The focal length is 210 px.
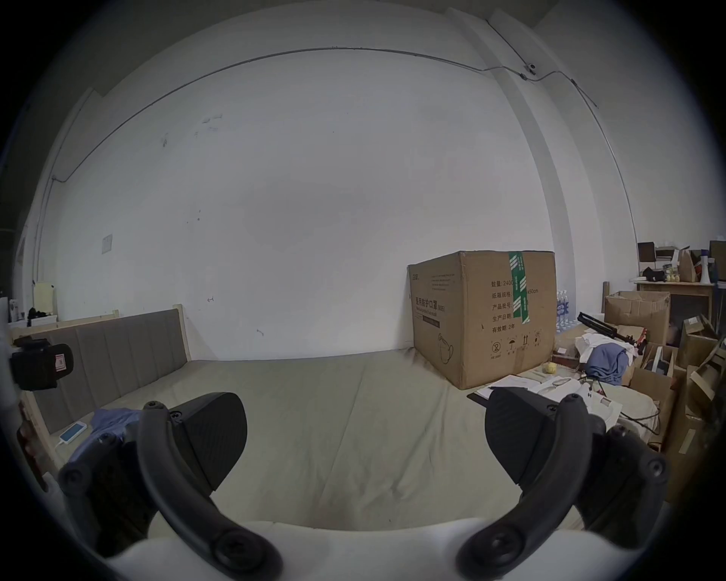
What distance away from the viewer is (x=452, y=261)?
0.727m

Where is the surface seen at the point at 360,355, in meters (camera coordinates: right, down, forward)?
(-0.015, 0.370, 1.194)

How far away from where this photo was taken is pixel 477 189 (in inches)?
52.55

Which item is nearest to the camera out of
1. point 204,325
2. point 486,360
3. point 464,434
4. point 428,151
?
point 464,434

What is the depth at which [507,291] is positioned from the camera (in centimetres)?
67.9

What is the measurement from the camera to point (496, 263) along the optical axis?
2.212 ft

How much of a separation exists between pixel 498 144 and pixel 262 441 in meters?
2.431

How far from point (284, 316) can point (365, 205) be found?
82.4 centimetres

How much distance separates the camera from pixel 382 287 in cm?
126.9

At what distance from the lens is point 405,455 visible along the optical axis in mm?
401

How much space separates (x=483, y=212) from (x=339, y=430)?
5.196ft

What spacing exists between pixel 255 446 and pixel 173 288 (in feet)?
4.274

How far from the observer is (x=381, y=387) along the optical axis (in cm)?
77.9

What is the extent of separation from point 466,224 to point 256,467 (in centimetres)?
162.0

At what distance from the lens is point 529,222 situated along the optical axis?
1408 mm

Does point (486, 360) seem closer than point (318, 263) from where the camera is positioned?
Yes

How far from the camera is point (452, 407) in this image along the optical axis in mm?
577

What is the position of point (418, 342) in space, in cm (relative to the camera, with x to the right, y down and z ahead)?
(31.7, 29.2, 118.0)

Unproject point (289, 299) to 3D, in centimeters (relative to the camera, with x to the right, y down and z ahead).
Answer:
(-42.6, 5.1, 121.0)

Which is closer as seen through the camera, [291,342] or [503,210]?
[291,342]

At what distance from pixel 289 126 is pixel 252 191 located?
555 millimetres

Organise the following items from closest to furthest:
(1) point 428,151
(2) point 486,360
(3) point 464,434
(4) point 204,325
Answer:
(3) point 464,434 → (2) point 486,360 → (4) point 204,325 → (1) point 428,151

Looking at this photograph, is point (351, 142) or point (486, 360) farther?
point (351, 142)
